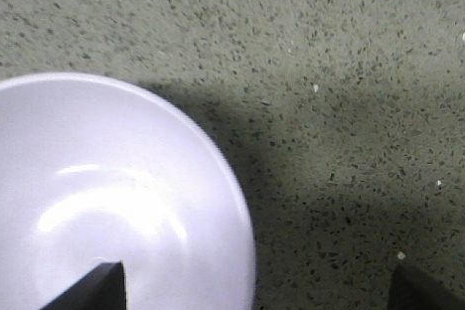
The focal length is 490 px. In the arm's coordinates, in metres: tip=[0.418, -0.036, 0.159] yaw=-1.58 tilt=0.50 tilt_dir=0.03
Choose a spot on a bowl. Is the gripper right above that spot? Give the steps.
Bowl: pixel (75, 172)
Where the gripper would land: (260, 285)
Error right in the picture ≈ -0.079 m
Error up in the picture ≈ 0.042 m
Picture right, in the arm's axes = (cos(yaw), sin(yaw)) = (cos(-1.58), sin(-1.58)) = (-0.009, -1.000)
Picture up, in the arm's axes = (-sin(yaw), cos(yaw)) = (1.000, -0.009)
Move = error right * picture right + error up * picture up = -0.079 * (-0.009, -1.000) + 0.042 * (1.000, -0.009) = (0.043, 0.079) m
Target = tip + move = (0.418, -0.036) + (0.043, 0.079) = (0.461, 0.043) m
Length of the move = sqrt(0.043^2 + 0.079^2) = 0.090 m
Lined up (within 0.02 m)? 0.090 >= 0.02, so no
